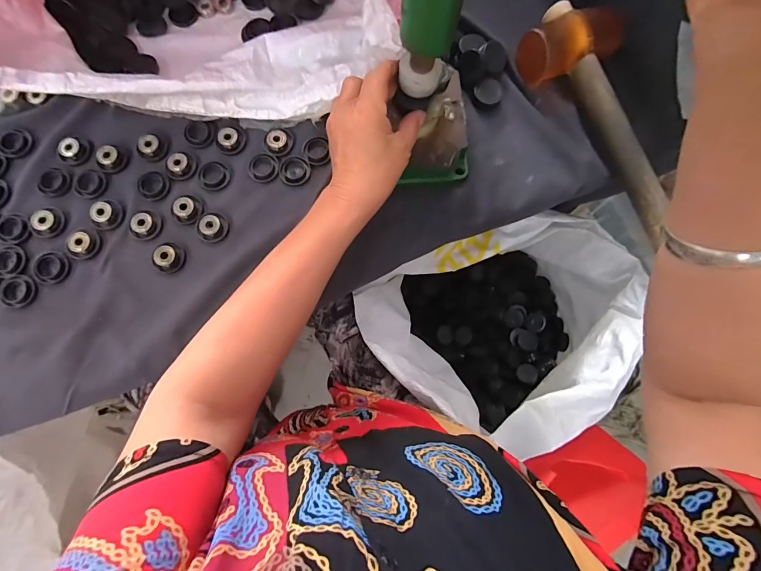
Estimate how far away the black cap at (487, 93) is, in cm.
43.4
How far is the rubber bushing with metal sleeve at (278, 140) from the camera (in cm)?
41.5
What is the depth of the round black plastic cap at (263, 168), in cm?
41.6
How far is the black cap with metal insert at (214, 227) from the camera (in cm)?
39.9
